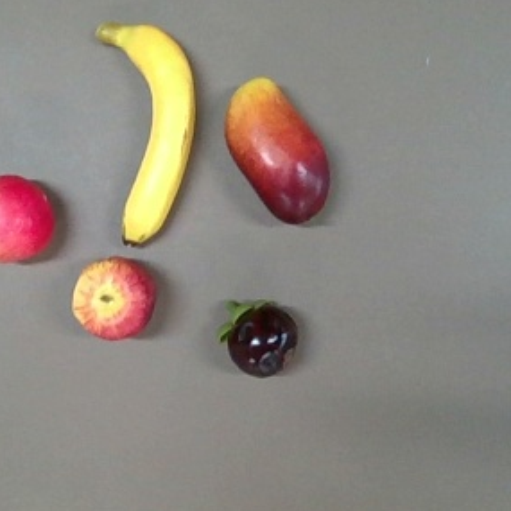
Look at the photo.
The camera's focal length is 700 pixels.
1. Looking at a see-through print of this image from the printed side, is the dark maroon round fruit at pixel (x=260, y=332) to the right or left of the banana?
right
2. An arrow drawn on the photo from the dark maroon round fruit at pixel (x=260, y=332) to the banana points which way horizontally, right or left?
left
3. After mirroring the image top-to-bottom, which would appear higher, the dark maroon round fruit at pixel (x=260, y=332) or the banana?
the dark maroon round fruit
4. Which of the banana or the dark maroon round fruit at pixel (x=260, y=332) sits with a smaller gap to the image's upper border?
the banana
